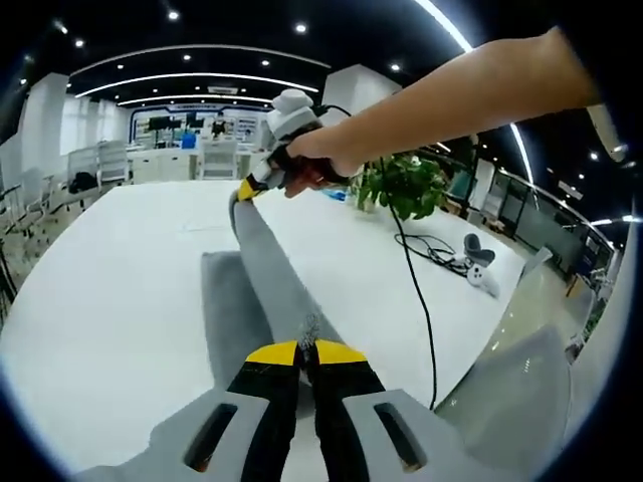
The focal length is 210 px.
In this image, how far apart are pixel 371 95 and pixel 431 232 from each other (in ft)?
10.931

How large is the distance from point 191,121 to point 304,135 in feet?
20.882

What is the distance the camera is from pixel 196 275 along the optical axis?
13.93 inches

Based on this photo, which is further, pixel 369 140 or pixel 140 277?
pixel 140 277

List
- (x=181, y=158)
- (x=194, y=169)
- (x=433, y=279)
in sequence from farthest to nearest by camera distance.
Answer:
(x=194, y=169) → (x=181, y=158) → (x=433, y=279)

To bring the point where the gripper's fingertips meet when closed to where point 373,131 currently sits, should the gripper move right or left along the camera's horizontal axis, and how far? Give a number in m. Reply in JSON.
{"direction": "right", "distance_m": 0.068}

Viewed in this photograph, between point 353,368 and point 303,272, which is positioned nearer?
point 353,368

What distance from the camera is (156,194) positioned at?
0.702 m

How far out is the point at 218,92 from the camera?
460.4cm

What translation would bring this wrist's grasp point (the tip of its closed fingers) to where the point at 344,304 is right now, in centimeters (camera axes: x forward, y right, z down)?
(24.9, 5.4, 5.7)

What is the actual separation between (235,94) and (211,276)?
263.88 inches

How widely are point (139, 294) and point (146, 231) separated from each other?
0.262 meters

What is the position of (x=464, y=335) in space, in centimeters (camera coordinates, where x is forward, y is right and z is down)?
(32.4, 30.1, 18.4)

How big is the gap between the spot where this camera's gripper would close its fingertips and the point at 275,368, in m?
0.048

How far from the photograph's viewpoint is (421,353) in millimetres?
283

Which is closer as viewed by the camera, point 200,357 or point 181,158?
point 200,357

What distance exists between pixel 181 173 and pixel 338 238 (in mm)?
2526

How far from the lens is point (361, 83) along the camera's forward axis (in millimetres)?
2839

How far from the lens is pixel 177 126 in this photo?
4283 mm

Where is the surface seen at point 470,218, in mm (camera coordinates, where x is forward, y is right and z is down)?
(2547, 2309, -396)

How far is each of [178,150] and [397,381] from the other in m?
3.514

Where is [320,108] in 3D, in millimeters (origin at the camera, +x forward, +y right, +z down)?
(288, 8, -215)

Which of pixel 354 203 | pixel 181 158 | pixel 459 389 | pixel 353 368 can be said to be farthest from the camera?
pixel 181 158

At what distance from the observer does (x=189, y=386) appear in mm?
176

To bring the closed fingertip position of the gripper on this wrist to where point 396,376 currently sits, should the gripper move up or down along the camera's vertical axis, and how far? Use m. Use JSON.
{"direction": "down", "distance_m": 0.135}

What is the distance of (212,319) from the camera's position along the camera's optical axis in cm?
27.7

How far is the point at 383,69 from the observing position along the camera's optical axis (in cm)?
278.9
